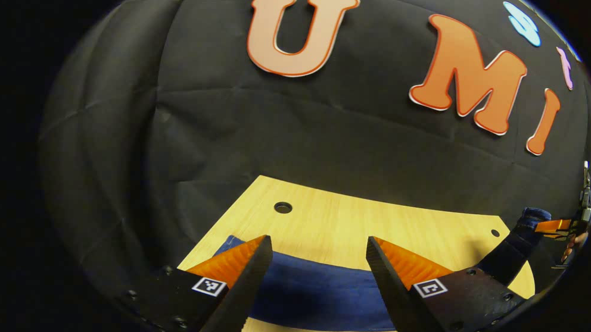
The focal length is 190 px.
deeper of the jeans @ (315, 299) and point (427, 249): point (427, 249)
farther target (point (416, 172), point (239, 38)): point (416, 172)
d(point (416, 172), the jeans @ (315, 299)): 20.1 inches
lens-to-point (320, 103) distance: 19.1 inches
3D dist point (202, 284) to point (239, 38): 24.4 inches
